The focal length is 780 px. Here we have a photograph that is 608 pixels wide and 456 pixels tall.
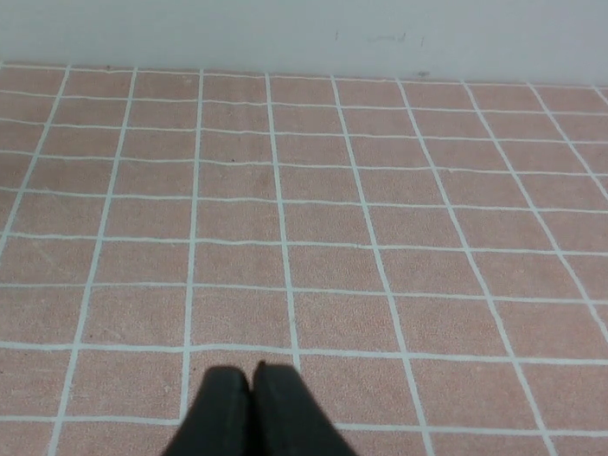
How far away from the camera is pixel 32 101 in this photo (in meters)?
0.52

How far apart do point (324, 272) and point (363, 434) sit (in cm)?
10.2

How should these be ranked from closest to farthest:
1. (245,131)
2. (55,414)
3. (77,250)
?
(55,414)
(77,250)
(245,131)

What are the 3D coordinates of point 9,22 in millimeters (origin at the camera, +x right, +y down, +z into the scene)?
(-216, -151, 557)

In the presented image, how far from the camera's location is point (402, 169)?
49.7 centimetres

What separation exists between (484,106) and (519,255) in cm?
17.2

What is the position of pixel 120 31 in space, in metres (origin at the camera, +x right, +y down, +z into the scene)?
(-0.135, -0.145, 0.569)

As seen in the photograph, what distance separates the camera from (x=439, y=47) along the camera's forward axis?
0.59 meters

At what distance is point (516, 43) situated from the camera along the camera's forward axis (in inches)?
23.47

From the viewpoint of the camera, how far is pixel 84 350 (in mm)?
343

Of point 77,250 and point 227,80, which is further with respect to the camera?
point 227,80

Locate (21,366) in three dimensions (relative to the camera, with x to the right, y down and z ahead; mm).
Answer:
(-123, 60, 332)

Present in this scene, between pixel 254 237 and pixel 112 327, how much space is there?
0.328 feet

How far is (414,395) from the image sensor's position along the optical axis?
0.35 metres

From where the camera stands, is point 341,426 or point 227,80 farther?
point 227,80

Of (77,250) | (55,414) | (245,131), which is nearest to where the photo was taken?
(55,414)

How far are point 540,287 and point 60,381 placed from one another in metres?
0.24

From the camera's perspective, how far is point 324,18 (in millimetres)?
572

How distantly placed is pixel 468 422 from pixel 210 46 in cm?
35.3

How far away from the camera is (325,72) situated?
59.8cm

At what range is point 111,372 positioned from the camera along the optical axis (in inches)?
13.19

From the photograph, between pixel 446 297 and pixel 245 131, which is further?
pixel 245 131

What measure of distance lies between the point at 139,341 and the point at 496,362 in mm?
163
